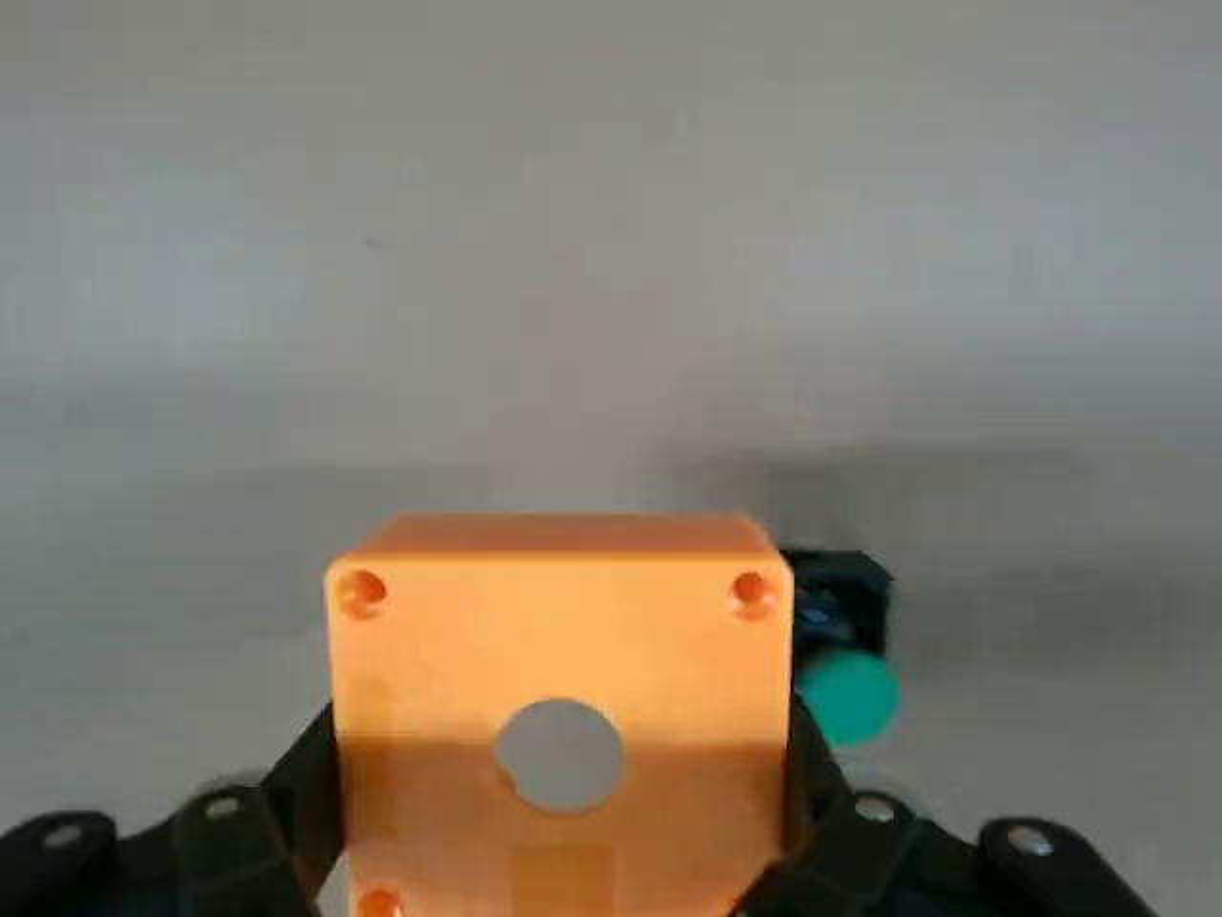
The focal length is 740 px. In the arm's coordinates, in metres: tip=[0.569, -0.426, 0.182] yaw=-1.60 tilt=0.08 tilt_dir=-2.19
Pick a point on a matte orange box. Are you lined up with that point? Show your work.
Matte orange box: at (564, 660)
Where the gripper would land: (575, 709)
Error right in the image: about -0.001 m
Error up in the image: about 0.025 m
Image right, in the arm's axes = (cos(yaw), sin(yaw)) = (cos(-1.60), sin(-1.60)) = (-0.029, -1.000)
Image up, in the arm's axes = (-sin(yaw), cos(yaw)) = (1.000, -0.029)
Move = error right * image right + error up * image up = -0.001 * (-0.029, -1.000) + 0.025 * (1.000, -0.029) = (0.025, 0.000) m
Goal = tip + move = (0.569, -0.426) + (0.025, 0.000) = (0.594, -0.426) m
Length of the move = sqrt(0.025^2 + 0.000^2) = 0.025 m
Lined up (within 0.02 m)? 0.025 >= 0.02, so no
